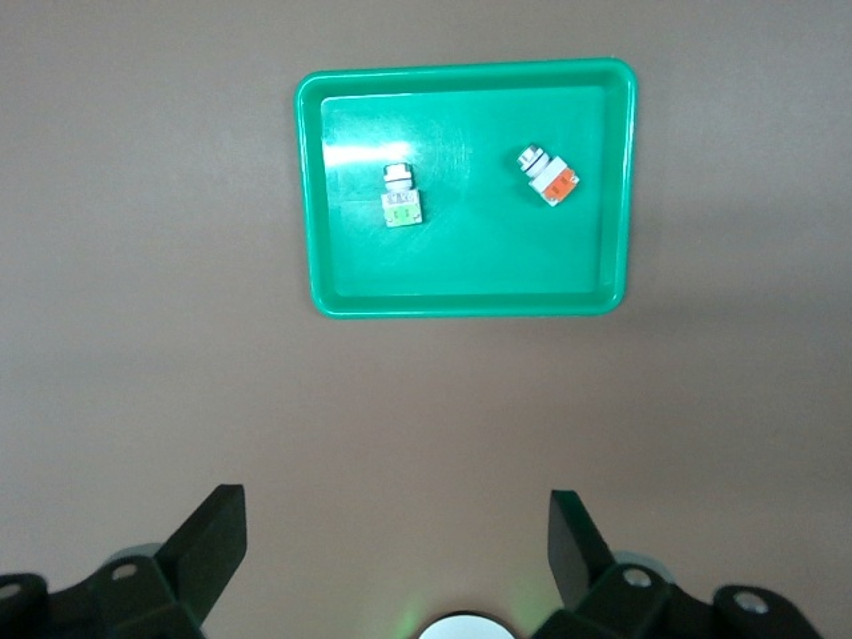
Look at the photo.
Do you know how wide the green tray is?
1) 16.2 centimetres 2) 33.4 centimetres 3) 68.9 centimetres
2) 33.4 centimetres

